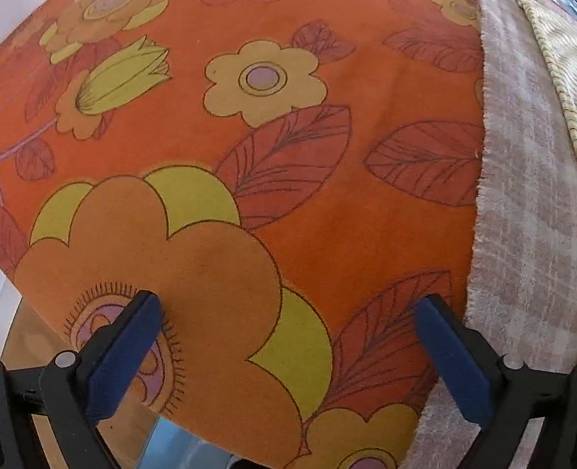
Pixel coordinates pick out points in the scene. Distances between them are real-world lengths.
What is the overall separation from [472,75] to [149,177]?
0.199 metres

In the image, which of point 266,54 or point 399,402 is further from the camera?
point 266,54

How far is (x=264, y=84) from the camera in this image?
145 millimetres

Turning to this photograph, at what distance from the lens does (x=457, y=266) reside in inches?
4.54

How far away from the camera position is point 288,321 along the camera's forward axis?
111 mm

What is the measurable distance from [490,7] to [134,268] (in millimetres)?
330

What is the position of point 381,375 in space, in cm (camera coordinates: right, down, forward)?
(3.5, 5.4, 10.3)

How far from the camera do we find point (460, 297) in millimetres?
111

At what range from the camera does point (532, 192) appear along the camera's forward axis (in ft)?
0.386

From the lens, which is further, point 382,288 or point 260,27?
point 260,27

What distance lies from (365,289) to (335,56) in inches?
5.03

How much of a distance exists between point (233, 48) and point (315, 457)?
0.683 feet

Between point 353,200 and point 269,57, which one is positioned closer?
point 353,200

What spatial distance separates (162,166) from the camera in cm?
13.1

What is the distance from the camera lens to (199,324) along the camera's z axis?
0.110 m

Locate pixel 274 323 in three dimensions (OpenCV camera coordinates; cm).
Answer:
(-0.5, 3.3, 11.0)

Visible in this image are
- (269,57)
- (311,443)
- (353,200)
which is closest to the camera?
(311,443)

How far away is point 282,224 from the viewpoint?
0.122 metres

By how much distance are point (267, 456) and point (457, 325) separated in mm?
83

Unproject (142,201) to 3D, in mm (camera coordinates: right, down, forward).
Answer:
(-65, -14, 125)

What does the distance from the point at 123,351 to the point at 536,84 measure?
0.893ft

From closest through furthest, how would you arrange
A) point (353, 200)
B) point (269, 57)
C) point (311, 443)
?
1. point (311, 443)
2. point (353, 200)
3. point (269, 57)

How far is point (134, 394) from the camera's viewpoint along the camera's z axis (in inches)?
3.95
